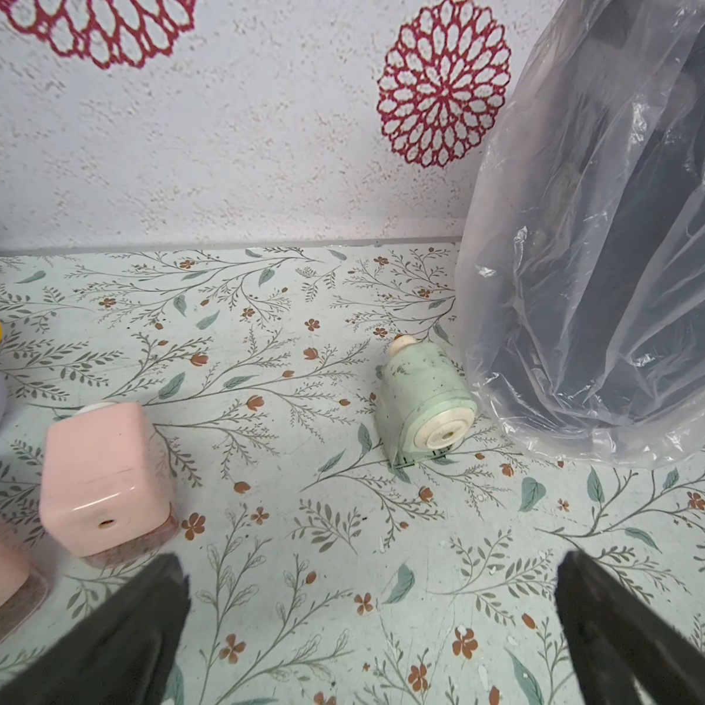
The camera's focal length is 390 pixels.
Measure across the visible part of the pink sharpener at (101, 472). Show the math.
True span ≈ 10.2 cm
Opposite edges: (89, 406), (118, 563)
Span in the image = √((118 − 89)² + (563 − 406)²) = 160 px
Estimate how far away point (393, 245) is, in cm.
53.0
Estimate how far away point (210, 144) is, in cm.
44.8
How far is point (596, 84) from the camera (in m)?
0.221
